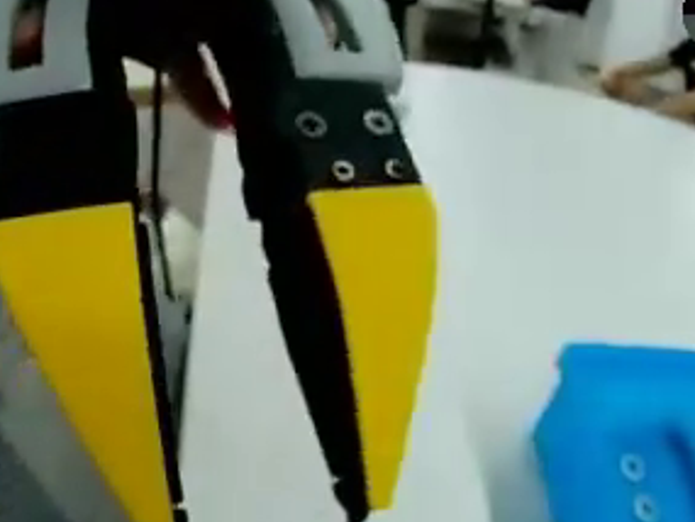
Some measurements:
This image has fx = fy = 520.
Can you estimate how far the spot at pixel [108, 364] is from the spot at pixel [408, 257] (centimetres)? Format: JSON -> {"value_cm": 4.5}
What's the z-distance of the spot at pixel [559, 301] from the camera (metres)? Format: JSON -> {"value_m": 0.315}
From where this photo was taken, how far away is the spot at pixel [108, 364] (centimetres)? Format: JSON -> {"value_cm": 5.9}
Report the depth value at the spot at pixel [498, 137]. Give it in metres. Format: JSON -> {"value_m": 0.521}
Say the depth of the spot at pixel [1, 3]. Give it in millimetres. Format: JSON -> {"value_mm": 70}
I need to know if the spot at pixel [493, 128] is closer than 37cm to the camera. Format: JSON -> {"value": false}
